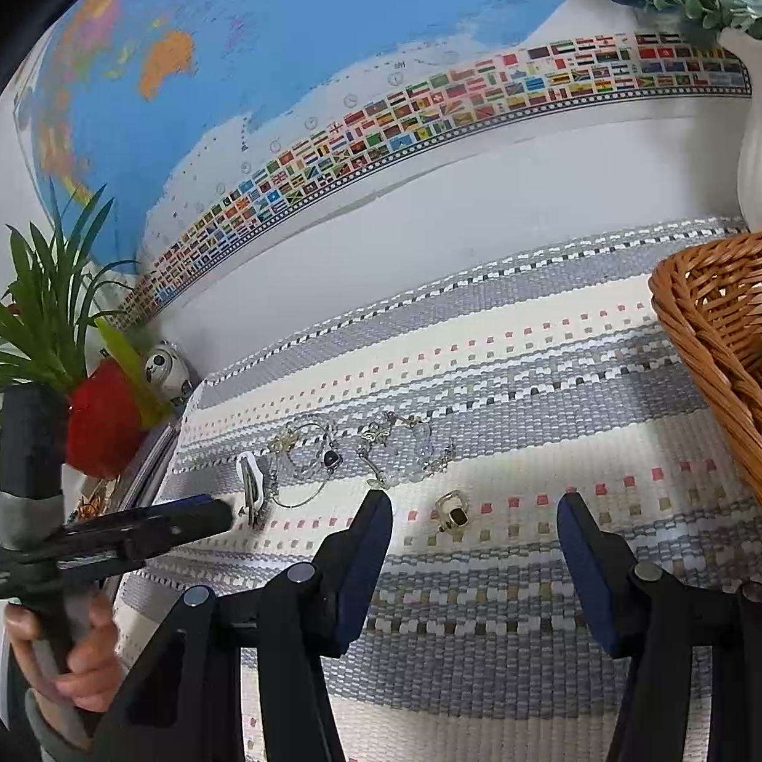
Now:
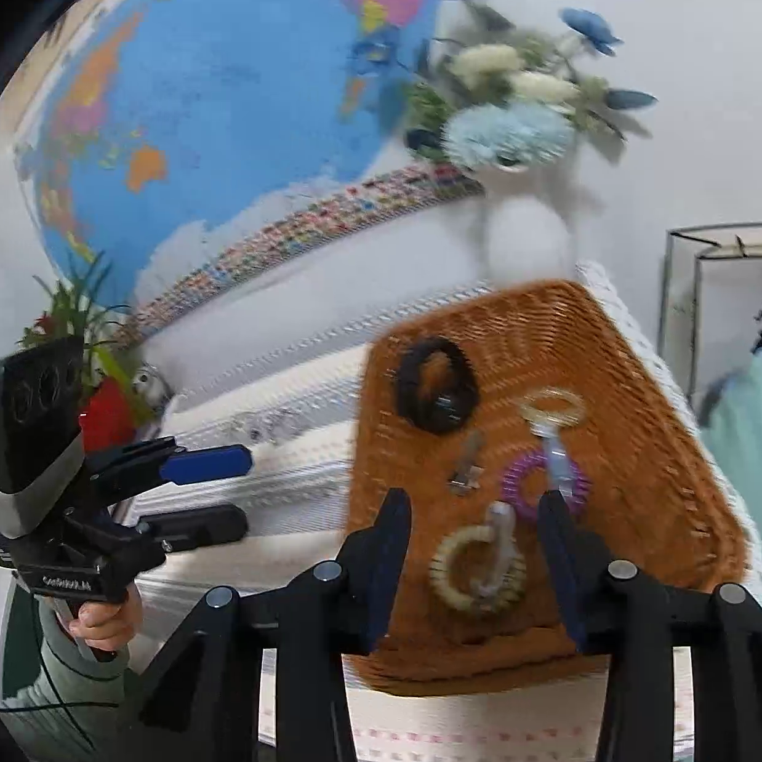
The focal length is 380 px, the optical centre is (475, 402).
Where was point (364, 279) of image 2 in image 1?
[517, 199]
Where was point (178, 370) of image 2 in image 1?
[205, 347]
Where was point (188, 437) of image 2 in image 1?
[213, 450]
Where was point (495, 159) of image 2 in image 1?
out of view
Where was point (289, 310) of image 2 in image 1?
[382, 249]
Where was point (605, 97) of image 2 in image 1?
out of view
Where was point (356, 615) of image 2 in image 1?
on the gripper
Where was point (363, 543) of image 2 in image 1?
on the gripper
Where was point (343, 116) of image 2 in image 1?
out of view
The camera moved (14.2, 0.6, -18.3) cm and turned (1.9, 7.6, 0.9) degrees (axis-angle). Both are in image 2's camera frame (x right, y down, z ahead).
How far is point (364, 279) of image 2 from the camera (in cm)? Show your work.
Same point in image 1: (517, 199)
Lens distortion: too large to triangulate
Depth ≈ 46.8 cm
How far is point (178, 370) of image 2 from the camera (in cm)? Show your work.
Same point in image 1: (205, 347)
Lens distortion: too large to triangulate
Depth ≈ 55.9 cm
